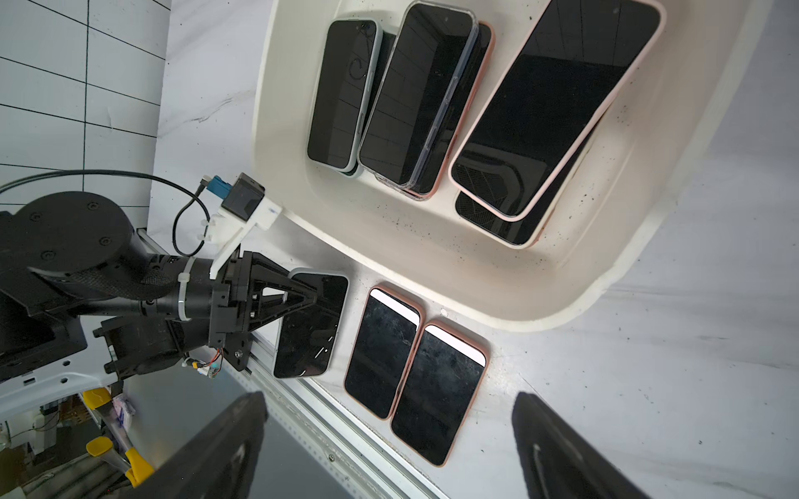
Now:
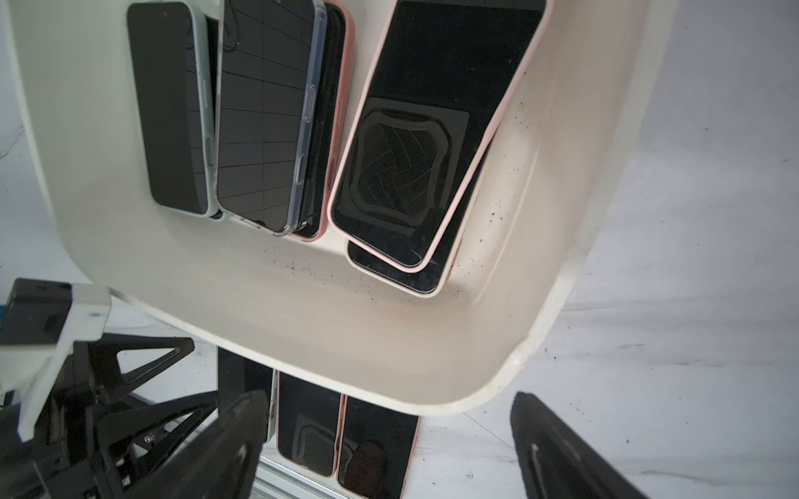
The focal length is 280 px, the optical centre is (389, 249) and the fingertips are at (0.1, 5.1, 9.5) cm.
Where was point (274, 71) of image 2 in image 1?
[416, 75]
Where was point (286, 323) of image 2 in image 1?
[392, 254]
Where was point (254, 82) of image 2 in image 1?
[402, 79]
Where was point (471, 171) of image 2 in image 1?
[574, 147]
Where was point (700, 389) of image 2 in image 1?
[788, 397]
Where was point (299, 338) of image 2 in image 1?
[402, 263]
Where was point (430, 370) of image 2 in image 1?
[512, 305]
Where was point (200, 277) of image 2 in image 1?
[328, 211]
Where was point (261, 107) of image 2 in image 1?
[399, 99]
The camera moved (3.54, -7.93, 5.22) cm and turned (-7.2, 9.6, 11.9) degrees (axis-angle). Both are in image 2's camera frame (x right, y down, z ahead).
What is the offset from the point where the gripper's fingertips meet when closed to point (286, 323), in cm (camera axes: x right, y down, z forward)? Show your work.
Match in image 1: (392, 254)
Lens distortion: small
With the camera's turn undone = (392, 254) rotated by (7.2, -9.6, -11.9) degrees = (342, 223)
Disparity in y = 223 - 323 = -100 px
Pixels from centre = 223 - 249 = -26 px
Depth = (focal length * move down - pixels from centre * move ahead) / disparity = (280 * (-7.93) - (-26) * 5.22) / (-100) = (-2220.4 - (-135.72)) / (-100) = -2084.68 / (-100) = 20.8 cm
Right of the camera ≈ -7.7 cm
Down from the camera ≈ 5.1 cm
From the fingertips = (right, down, depth) - fingertips = (-7.7, 5.1, 20.8) - (0.1, 5.1, 9.5) = (-7.8, 0.0, 11.3) cm
Would the fingertips close on that exact spot? no
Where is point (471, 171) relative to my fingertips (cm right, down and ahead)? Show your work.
Match in image 1: (574, 147)
Lens distortion: small
With the camera's turn undone = (574, 147) rotated by (7.2, -9.6, -11.9) degrees = (495, 85)
Disparity in y = 85 - 171 = -86 px
Pixels from centre = 85 - 249 = -164 px
Depth = (focal length * move down - pixels from centre * move ahead) / disparity = (280 * (-7.93) - (-164) * 5.22) / (-86) = (-2220.4 - (-856.08)) / (-86) = -1364.32 / (-86) = 15.9 cm
Right of the camera ≈ 4.6 cm
Down from the camera ≈ -4.1 cm
From the fingertips = (right, down, depth) - fingertips = (4.6, -4.1, 15.9) - (0.1, 5.1, 9.5) = (4.5, -9.2, 6.4) cm
Would the fingertips close on that exact spot? no
